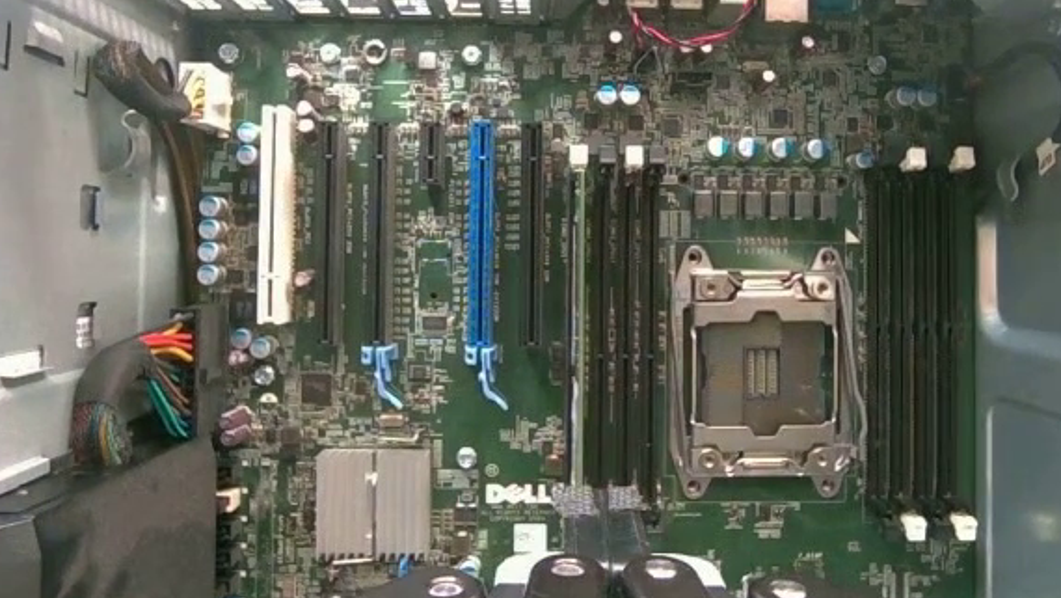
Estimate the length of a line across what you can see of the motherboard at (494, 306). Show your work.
Physical span ~ 30.2 cm
Edges: (231, 308), (964, 305)
Apparent span = sqrt((964 - 231)**2 + (308 - 305)**2) = 733 px
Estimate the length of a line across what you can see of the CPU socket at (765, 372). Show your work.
Physical span ~ 8.3 cm
Edges: (765, 271), (765, 475)
Apparent span = 475 - 271 = 204 px
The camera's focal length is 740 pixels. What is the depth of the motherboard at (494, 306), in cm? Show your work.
Distance from the camera = focal length * physical span / apparent span = 740 * 30.2 / 733 = 30.5 cm
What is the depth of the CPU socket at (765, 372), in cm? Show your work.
Distance from the camera = focal length * physical span / apparent span = 740 * 8.3 / 204 = 30.1 cm
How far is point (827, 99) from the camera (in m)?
0.309
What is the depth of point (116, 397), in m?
0.229
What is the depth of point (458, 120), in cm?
30.4
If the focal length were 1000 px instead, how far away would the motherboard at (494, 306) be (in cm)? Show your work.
Distance from the camera = focal length * physical span / apparent span = 1000 * 30.2 / 733 = 41.2 cm
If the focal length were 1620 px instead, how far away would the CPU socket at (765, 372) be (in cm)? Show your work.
Distance from the camera = focal length * physical span / apparent span = 1620 * 8.3 / 204 = 65.9 cm
